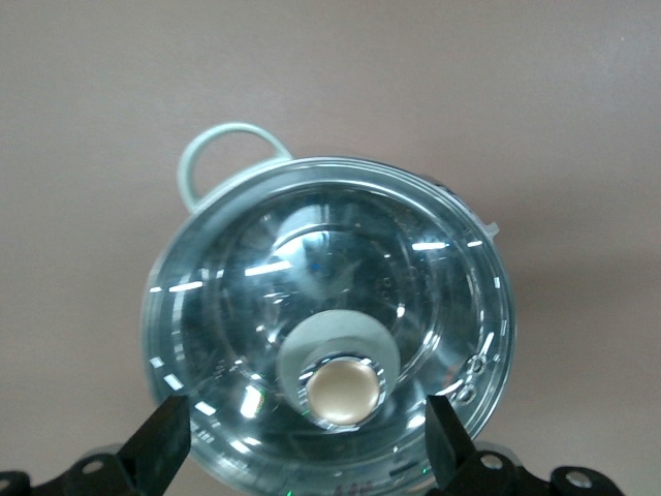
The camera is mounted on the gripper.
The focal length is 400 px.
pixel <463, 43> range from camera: 351 millimetres
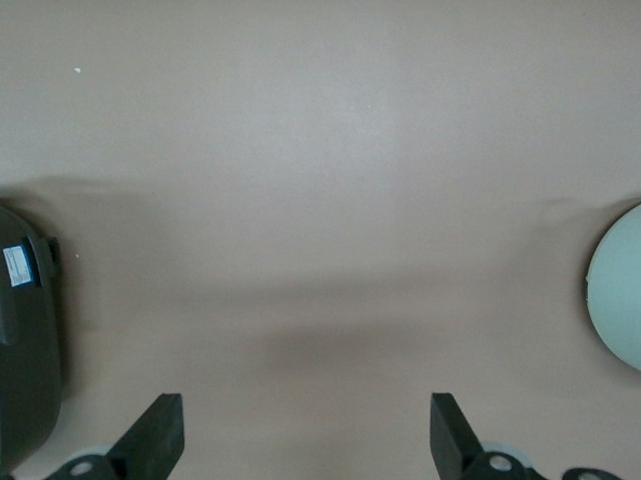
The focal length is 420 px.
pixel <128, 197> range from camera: 570 millimetres
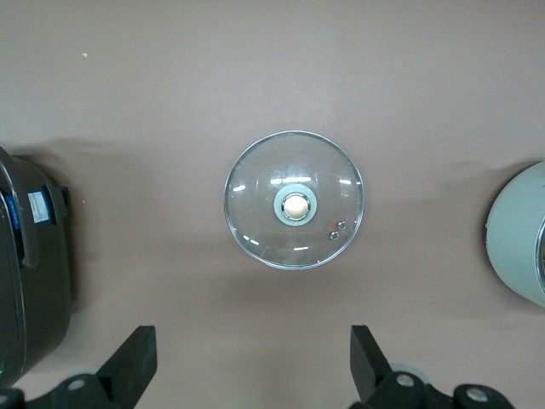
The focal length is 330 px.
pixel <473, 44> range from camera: 526 millimetres
